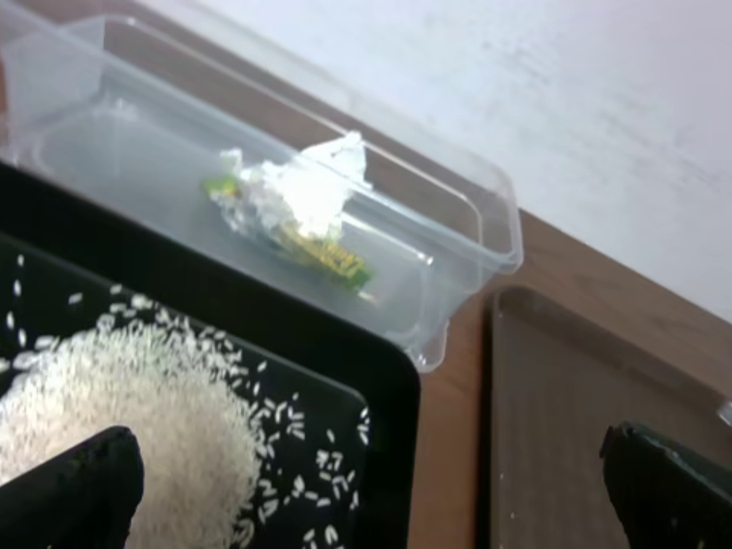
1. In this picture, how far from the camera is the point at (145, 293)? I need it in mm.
277 mm.
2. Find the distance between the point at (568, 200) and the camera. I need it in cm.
61 cm.
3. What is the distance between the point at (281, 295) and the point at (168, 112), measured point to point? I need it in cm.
11 cm.
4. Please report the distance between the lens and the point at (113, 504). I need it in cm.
9 cm.
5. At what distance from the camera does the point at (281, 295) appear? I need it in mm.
272 mm.
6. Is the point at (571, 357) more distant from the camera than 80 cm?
No.
